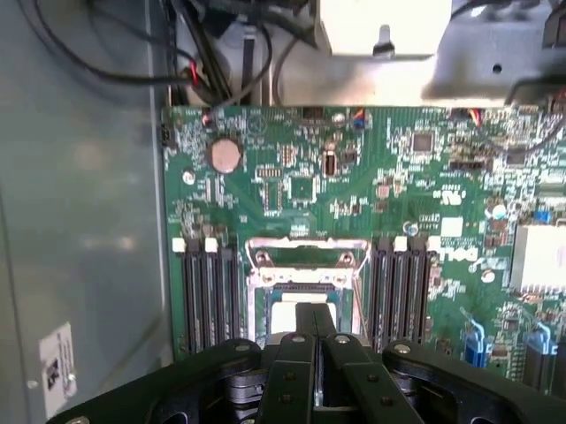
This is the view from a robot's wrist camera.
Give the depth of the cpu cover @ (305,251) relative to the camera.
A) 373 millimeters
B) 613 millimeters
C) 228 millimeters
D) 1005 millimeters
=> C
How far off is point (261,131) from whoever took this picture?
A) 215 millimeters
B) 87 millimeters
C) 56 millimeters
D) 137 millimeters
=> A
which one is more distant point (535,110) or point (176,352)
A) point (176,352)
B) point (535,110)
=> A
